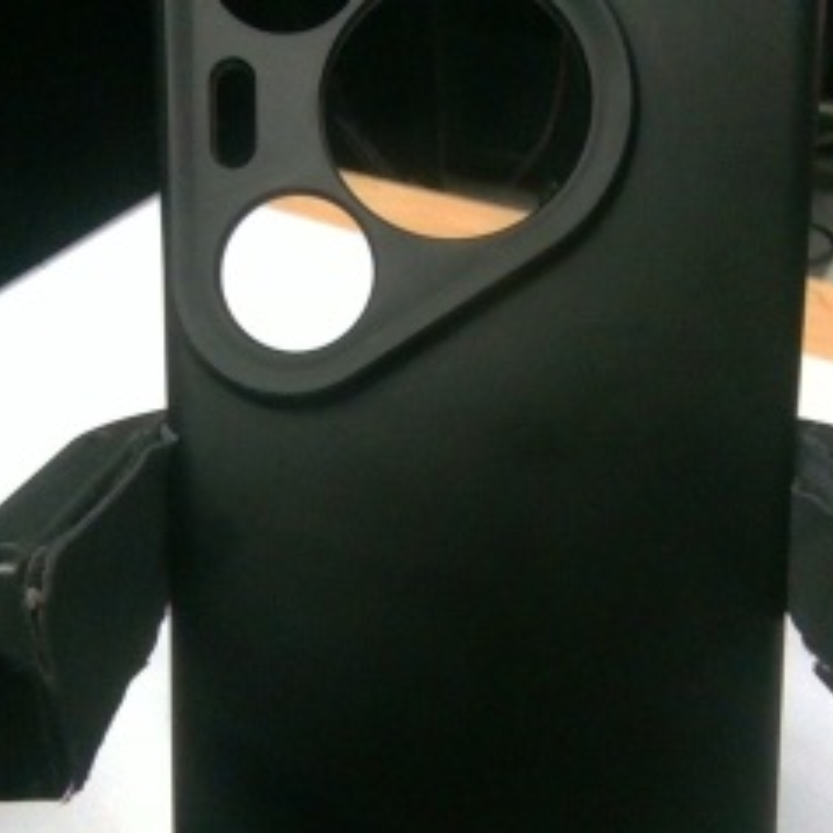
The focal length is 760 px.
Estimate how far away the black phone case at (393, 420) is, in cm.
8.1
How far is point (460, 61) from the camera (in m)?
1.416
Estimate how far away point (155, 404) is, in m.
0.383
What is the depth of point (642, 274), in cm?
7.7
